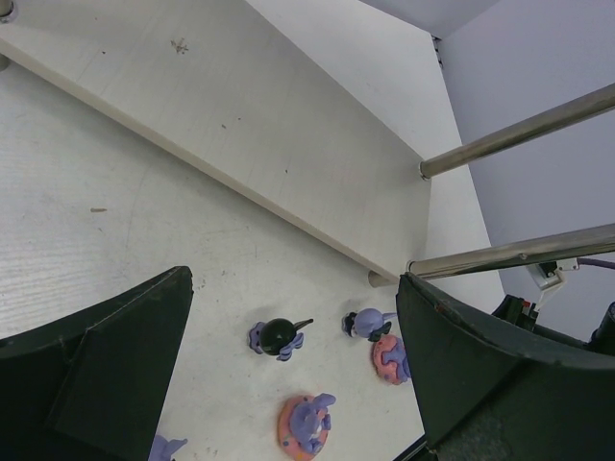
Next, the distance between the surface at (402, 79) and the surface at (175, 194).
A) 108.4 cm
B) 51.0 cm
B
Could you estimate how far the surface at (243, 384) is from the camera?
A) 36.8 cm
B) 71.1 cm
A
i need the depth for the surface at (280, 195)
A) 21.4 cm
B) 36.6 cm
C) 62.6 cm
B
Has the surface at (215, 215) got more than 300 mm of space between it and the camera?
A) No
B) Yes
B
